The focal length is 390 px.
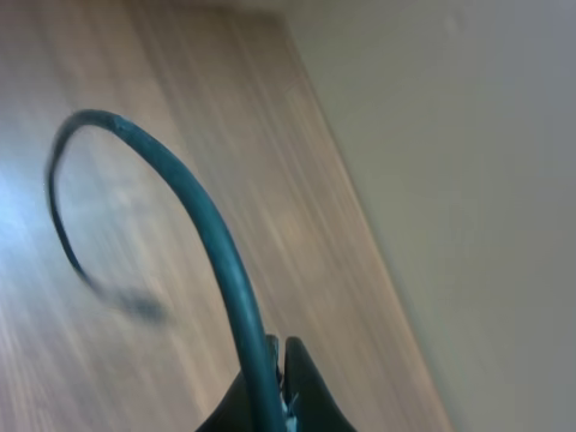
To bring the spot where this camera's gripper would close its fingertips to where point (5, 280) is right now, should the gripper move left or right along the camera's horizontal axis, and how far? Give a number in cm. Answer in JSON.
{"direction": "left", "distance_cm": 24.2}

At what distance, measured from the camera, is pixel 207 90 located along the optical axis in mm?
520

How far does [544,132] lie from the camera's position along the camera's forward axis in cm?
44.4

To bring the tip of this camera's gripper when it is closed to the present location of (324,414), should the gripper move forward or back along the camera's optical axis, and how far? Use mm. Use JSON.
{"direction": "back", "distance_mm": 36}

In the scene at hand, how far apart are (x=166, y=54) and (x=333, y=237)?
0.34m

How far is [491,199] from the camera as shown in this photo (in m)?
0.51

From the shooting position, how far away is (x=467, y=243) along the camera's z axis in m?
0.55

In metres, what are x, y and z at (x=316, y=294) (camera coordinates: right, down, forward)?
(0.039, 0.109, 0.543)

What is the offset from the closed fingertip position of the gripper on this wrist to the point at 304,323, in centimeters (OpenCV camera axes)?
(2.3, 10.8, 42.1)

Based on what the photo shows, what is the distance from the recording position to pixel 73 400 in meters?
0.34

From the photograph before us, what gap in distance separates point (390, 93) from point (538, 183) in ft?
0.74

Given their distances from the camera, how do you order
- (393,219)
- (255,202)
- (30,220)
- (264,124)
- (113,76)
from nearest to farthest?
(30,220)
(113,76)
(255,202)
(264,124)
(393,219)

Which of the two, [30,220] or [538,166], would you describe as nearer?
[30,220]

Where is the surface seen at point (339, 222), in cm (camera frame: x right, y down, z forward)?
(8.0, 1.0, 61.0)

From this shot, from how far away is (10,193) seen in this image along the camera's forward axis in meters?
0.35

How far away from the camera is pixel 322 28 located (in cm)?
60.3

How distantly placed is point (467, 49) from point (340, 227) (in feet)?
0.96

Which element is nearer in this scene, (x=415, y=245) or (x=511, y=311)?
(x=511, y=311)

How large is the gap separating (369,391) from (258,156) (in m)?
0.37

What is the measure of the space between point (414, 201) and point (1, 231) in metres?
0.51

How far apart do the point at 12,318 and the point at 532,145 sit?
56.4cm

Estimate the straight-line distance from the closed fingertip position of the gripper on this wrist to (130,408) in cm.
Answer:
34.0

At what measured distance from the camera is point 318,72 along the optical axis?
2.077 feet

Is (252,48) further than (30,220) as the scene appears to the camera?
Yes

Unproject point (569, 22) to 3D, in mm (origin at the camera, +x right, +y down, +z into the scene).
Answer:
(291, -200, 400)

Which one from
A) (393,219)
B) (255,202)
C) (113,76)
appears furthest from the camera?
(393,219)

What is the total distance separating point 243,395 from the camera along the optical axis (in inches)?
2.61
